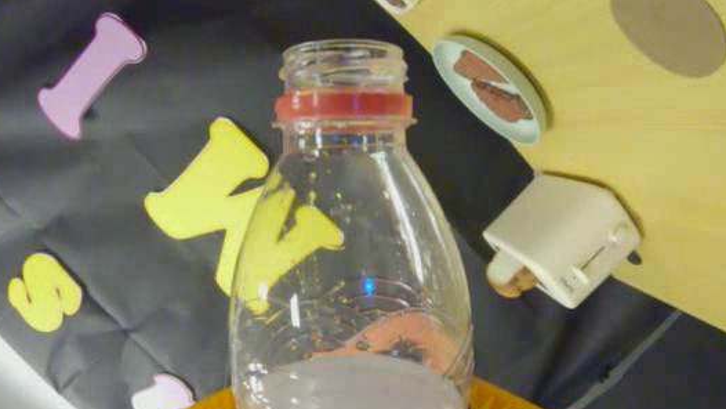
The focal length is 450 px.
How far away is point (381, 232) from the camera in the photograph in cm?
9.5

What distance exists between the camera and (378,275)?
0.304ft

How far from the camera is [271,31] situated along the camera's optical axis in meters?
0.750

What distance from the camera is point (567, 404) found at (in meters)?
0.912

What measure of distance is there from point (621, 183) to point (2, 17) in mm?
1292

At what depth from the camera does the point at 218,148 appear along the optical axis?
2.632 ft

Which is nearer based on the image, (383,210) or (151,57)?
(383,210)

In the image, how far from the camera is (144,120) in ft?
2.592

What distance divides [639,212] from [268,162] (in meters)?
0.623

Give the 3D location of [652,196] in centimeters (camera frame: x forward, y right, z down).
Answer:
(49.3, 36.9, -1.1)

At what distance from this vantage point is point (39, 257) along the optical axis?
0.872 m

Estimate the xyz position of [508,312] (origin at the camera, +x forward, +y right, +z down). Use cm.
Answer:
(85.0, 29.3, 24.8)

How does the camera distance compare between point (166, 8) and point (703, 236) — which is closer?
point (703, 236)

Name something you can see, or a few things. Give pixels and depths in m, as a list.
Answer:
- small plate (493, 90): 0.591 m
- round brown coaster (670, 24): 0.251 m
- white toaster-like toy (563, 236): 0.537 m
- bottle (351, 339): 0.091 m

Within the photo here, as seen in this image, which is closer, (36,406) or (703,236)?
(703,236)

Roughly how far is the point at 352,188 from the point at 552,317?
90.0 centimetres

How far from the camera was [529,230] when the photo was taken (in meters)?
0.588

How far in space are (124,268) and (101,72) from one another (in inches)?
18.81
